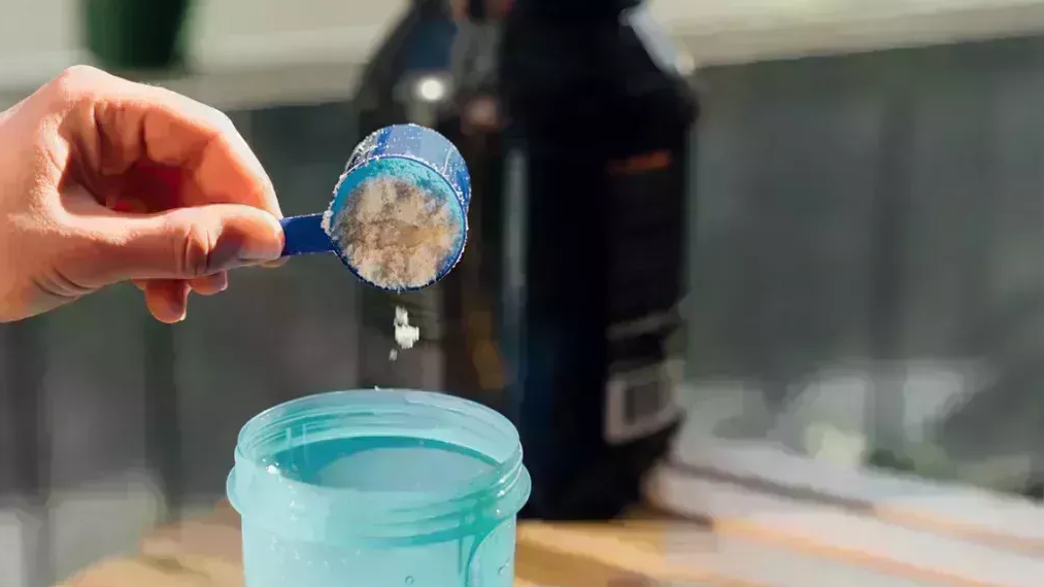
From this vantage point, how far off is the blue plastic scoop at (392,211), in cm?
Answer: About 51.5 cm.
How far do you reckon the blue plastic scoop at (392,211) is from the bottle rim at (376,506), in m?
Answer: Around 0.093 m.
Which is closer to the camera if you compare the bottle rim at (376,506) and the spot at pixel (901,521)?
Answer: The bottle rim at (376,506), I think.
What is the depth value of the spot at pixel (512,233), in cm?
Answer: Somewhere near 66.9 cm.
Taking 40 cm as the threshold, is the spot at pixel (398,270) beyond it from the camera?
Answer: yes
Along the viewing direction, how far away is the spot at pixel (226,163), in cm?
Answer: Estimated at 56.8 cm.
